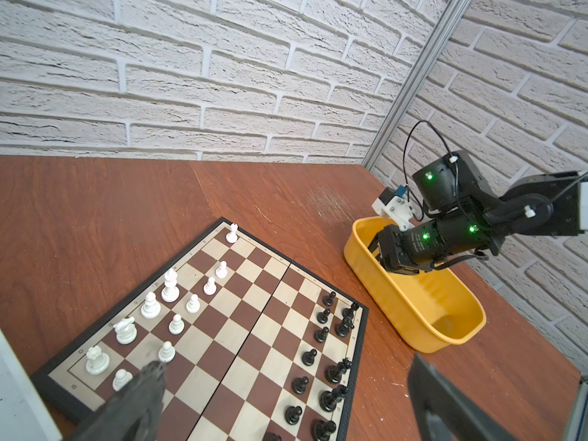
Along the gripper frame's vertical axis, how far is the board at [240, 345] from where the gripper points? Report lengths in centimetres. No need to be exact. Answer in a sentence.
The TCP, moving up or down in the end effector's frame to center on the board at [240, 345], needs to go 16 centimetres down.
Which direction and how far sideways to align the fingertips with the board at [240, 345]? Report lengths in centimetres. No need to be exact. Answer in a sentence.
The TCP must translate sideways to align with the board at [240, 345], by 5 centimetres to the left.
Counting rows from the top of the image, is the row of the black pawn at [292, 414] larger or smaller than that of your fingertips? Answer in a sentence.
The row number is larger for the black pawn at [292, 414].
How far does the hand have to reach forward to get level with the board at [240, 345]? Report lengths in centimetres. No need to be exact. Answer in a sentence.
Moving straight along its axis, the tool tip reaches the level of the board at [240, 345] after 15 centimetres.
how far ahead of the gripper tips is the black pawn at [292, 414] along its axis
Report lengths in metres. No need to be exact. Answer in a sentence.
The along-axis distance from the fingertips to the black pawn at [292, 414] works out to 0.09 metres.
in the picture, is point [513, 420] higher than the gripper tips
No.
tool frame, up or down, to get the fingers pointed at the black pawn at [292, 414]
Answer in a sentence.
In the gripper's own frame, the vertical direction toward the black pawn at [292, 414] is down.
